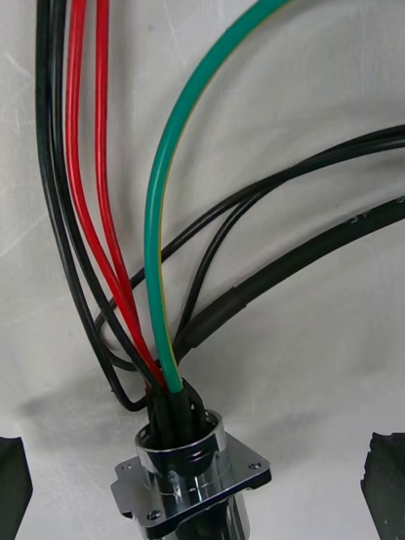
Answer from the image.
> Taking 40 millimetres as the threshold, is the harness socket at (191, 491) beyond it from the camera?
yes
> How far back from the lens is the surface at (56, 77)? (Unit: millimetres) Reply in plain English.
Looks like 67 millimetres.
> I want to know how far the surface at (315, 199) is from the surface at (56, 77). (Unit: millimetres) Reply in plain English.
~55 millimetres
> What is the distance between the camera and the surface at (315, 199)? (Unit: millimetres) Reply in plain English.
83 millimetres, roughly.
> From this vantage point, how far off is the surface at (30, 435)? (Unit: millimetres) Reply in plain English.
Looks like 103 millimetres.
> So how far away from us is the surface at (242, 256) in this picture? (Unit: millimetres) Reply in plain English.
It's about 86 millimetres away.
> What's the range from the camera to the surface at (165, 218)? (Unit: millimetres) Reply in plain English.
It's 81 millimetres away.
